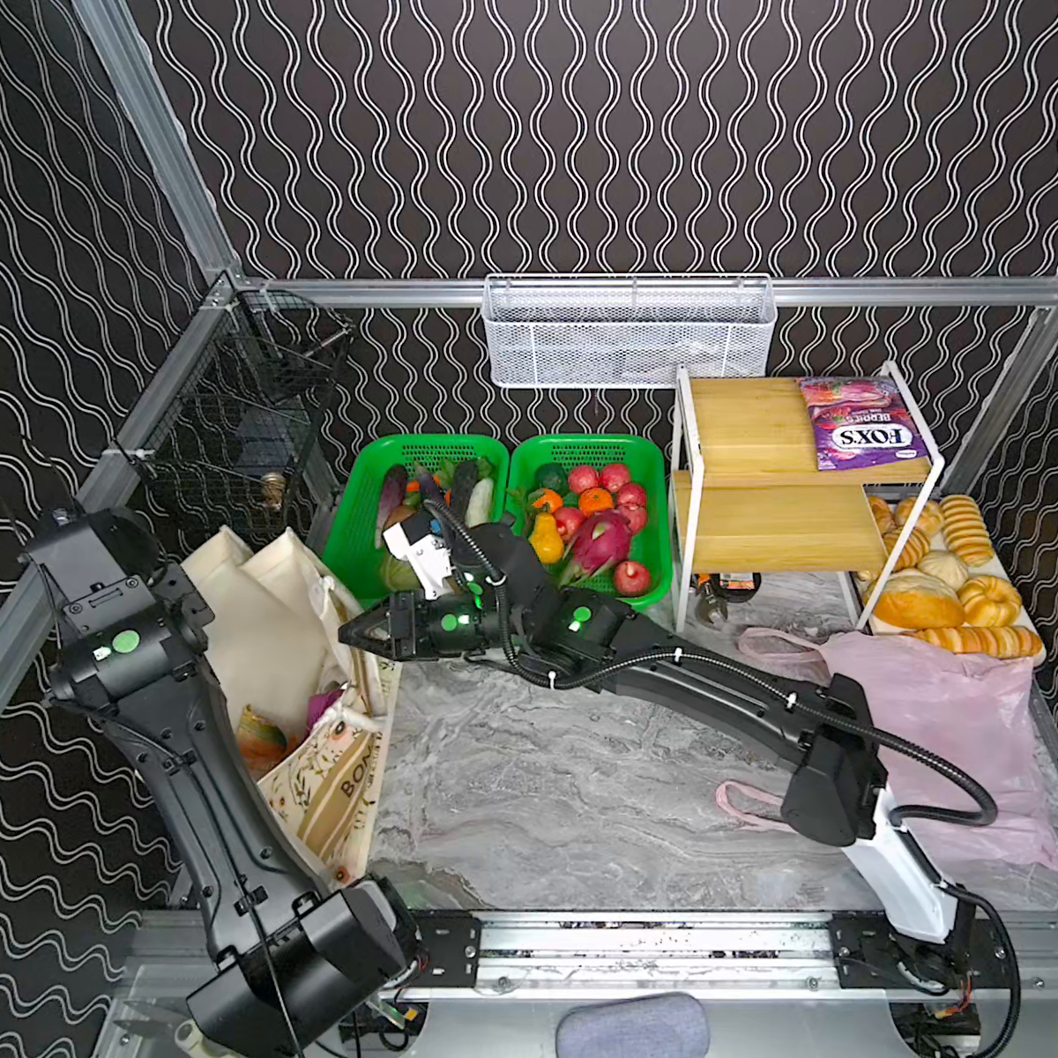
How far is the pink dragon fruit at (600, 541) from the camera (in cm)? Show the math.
Endpoints: (575, 566), (624, 516)
Real size ≈ 11.4 cm
Size in pixels = sqrt((624 - 575)^2 + (566 - 516)^2) = 70 px
Focal length ≈ 660 px
Depth = focal length * real size / size in pixels = 660 * 11.4 / 70 = 107.5 cm
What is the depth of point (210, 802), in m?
0.406
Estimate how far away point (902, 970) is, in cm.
74.0
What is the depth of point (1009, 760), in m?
0.898
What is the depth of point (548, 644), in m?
0.567
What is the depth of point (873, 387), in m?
0.835
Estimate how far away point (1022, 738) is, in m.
0.900
